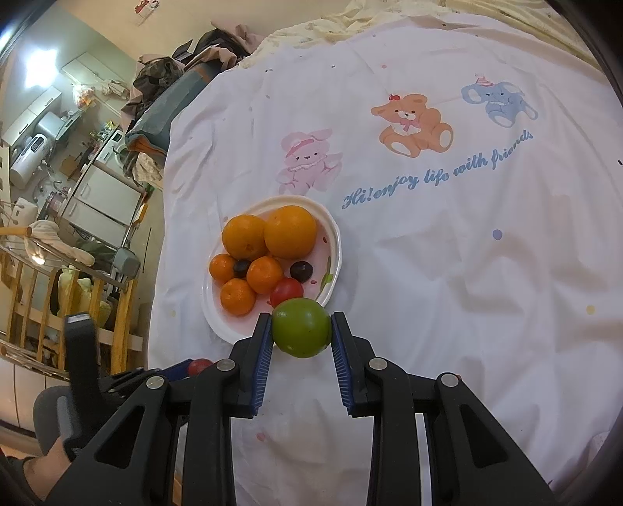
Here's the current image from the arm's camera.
I want to know how far the spot at pixel 376,335 is from the camera.
About 198 mm from the camera.
Which is nearest the camera out of the spot at pixel 417,76 and the green fruit at 301,327?
The green fruit at 301,327 is closest.
When you look at this picture and think about how far things are from the camera, which would you say is nearer, the spot at pixel 468,294 or the spot at pixel 467,167?
The spot at pixel 468,294 is the nearer one.
From where this photo was taken, how far away is the spot at pixel 117,363?
Approximately 1041 mm.
Depth of the spot at pixel 160,91 from the viewer?
About 602 mm.
does the spot at pixel 143,229 sit further than 1000 mm away from the lens
Reply YES or NO.
YES
How far do you reckon the spot at pixel 143,229 is from the green fruit at 301,327?
Approximately 2337 mm.
